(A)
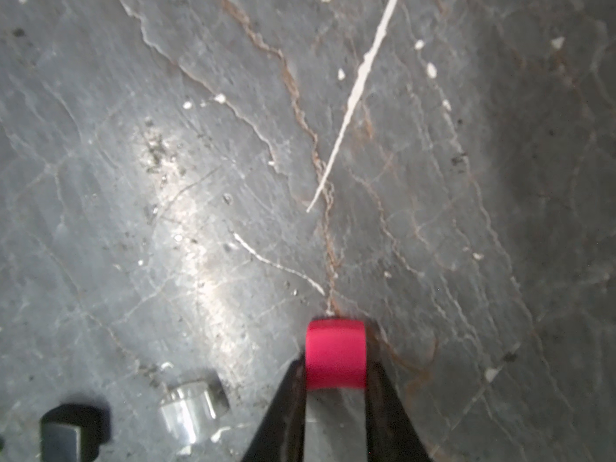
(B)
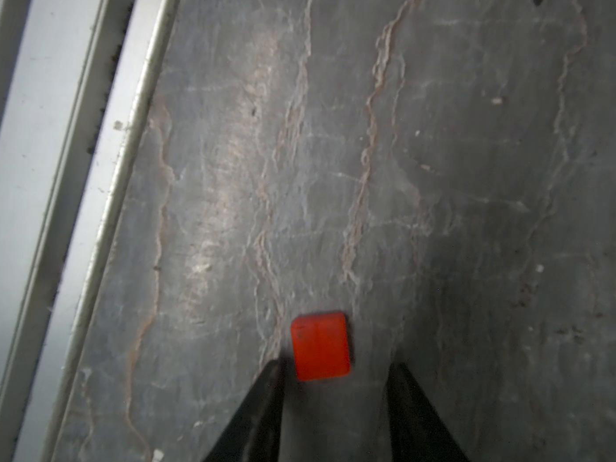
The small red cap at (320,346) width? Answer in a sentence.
The real-world width of the small red cap at (320,346) is close to 0.7 in.
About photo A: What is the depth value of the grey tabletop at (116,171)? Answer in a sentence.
The scene depth at the grey tabletop at (116,171) is 3.5 in.
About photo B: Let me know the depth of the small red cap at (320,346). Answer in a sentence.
Judging by eye, the small red cap at (320,346) is 3.6 in from the camera.
